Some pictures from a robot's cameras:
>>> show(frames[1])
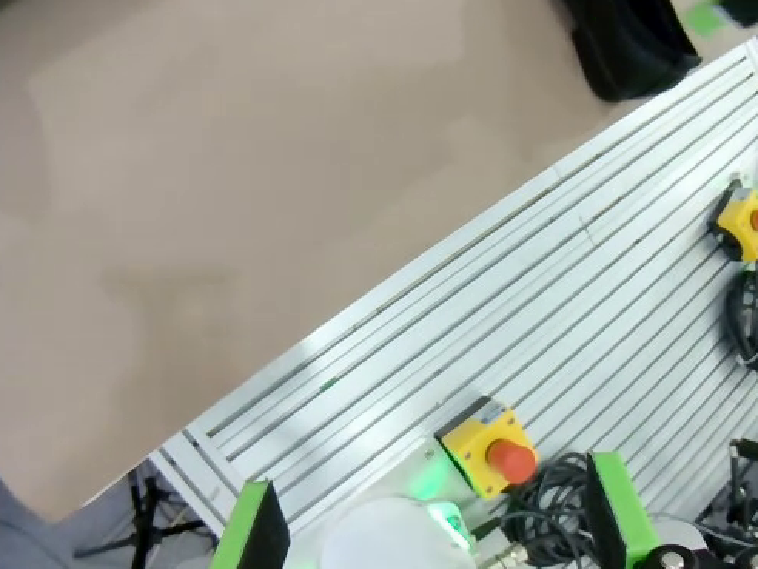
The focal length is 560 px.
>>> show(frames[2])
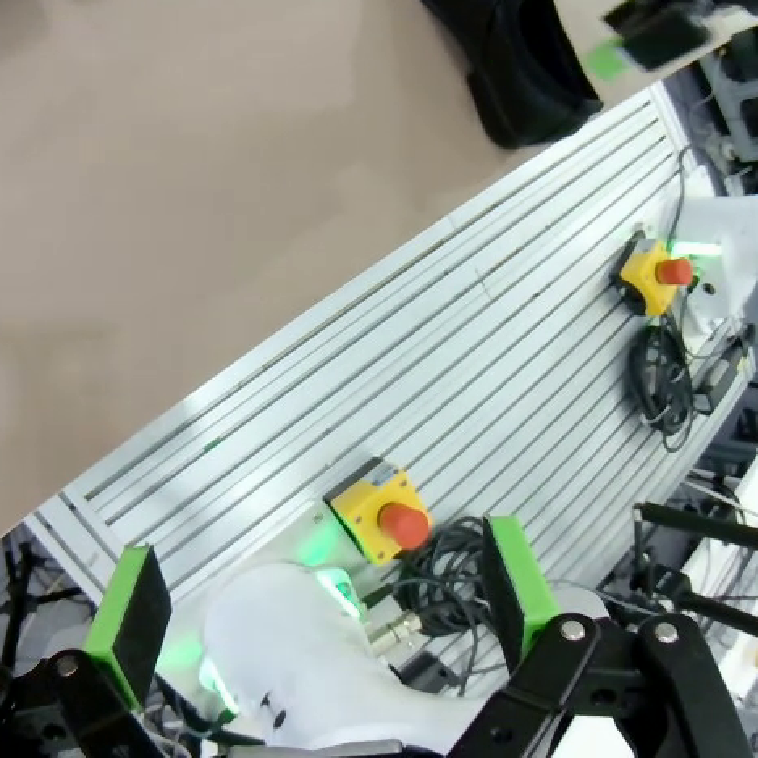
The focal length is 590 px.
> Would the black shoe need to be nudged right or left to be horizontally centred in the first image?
left
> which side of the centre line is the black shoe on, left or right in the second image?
right
